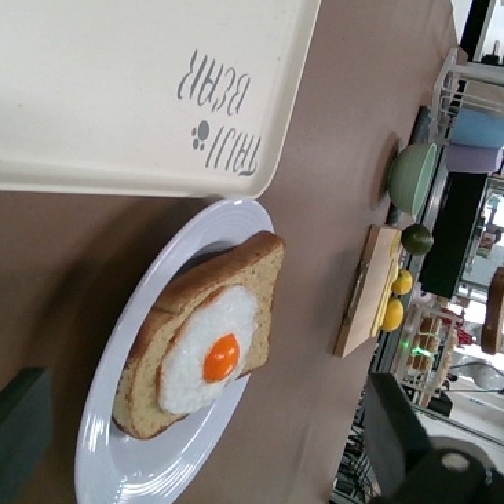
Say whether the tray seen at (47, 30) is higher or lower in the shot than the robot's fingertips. higher
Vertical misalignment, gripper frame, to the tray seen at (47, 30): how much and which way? 4.9 in up
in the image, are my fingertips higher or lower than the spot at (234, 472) higher
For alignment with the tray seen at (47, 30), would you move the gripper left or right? left
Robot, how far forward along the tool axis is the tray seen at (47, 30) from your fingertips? about 2.2 in
